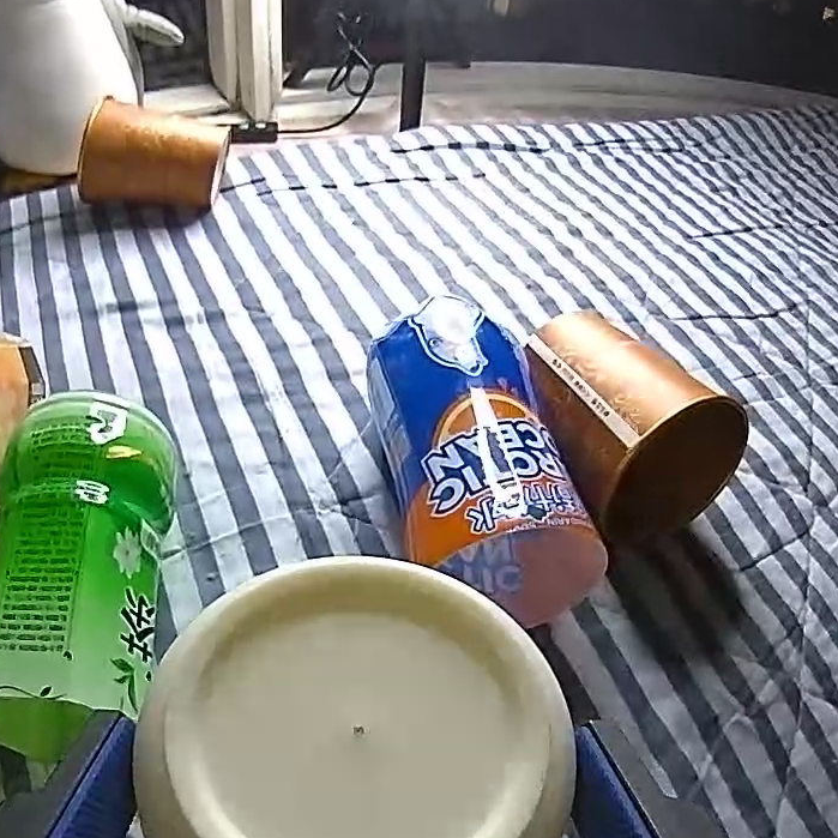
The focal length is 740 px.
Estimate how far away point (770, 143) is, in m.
0.554
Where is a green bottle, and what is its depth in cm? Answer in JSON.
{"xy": [68, 582], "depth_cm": 20.9}
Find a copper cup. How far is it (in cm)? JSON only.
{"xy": [639, 439], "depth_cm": 24.8}
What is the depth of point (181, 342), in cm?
36.0
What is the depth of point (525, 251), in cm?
42.3
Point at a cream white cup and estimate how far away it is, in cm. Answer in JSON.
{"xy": [357, 781], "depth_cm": 10.3}
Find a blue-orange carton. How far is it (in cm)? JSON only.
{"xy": [477, 452], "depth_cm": 24.0}
